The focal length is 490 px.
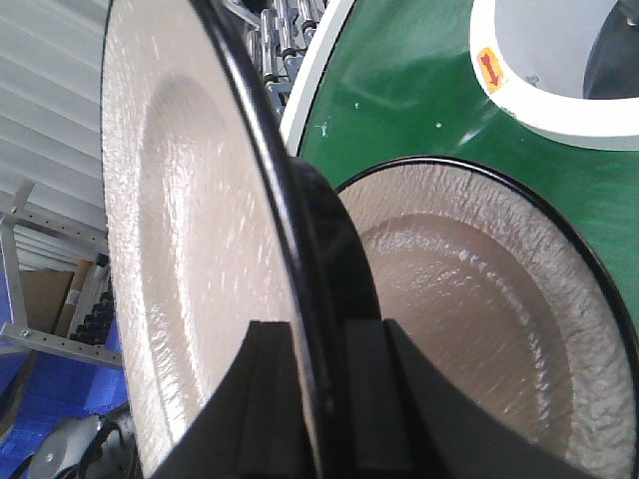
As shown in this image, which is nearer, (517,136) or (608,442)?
(608,442)

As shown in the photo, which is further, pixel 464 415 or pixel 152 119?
pixel 152 119

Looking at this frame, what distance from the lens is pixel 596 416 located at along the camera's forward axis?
0.20 m

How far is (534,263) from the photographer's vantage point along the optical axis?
224mm

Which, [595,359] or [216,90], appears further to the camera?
[595,359]

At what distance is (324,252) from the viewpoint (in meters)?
0.12

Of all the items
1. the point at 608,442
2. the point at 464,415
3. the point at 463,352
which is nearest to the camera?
the point at 464,415

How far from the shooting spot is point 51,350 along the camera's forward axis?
4.059ft

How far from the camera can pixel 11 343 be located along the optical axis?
1.19 m

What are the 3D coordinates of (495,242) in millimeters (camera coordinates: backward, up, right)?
(-240, -9, 84)

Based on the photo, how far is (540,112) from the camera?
20.18 inches

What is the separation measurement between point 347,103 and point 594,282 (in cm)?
76.5

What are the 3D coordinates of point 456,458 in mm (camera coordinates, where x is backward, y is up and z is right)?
(-69, -32, 19)

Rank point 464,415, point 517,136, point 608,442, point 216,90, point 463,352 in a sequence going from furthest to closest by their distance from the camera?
point 517,136 > point 463,352 > point 608,442 > point 216,90 > point 464,415

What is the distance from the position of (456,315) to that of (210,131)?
0.486 feet

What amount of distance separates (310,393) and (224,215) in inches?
4.36

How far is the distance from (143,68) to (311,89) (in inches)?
33.64

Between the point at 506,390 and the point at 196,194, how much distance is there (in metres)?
0.16

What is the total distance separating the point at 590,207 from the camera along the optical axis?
1.588ft

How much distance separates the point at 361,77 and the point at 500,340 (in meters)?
0.76

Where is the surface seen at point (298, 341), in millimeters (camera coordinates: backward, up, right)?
(-97, -23, -5)

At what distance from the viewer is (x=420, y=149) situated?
73.0 cm

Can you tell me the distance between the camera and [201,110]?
0.17 meters
